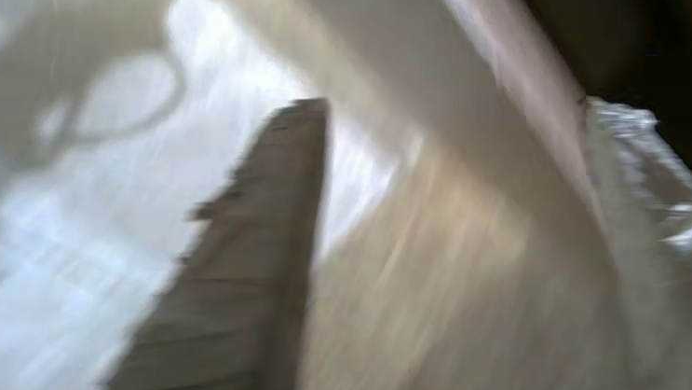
Operator: the depth at the surface at column 180, row 132?
[A] 328 millimetres
[B] 104 millimetres
[C] 585 millimetres
[D] 184 millimetres
Robot: C
Operator: the depth at the surface at column 159, row 108?
[A] 126 millimetres
[B] 568 millimetres
[C] 268 millimetres
Robot: B
Operator: the depth at the surface at column 413, row 313?
[A] 284 millimetres
[B] 1294 millimetres
[C] 133 millimetres
[D] 607 millimetres
Robot: D
Operator: the depth at the surface at column 235, row 39?
[A] 165 millimetres
[B] 565 millimetres
[C] 305 millimetres
[D] 1045 millimetres
Robot: B
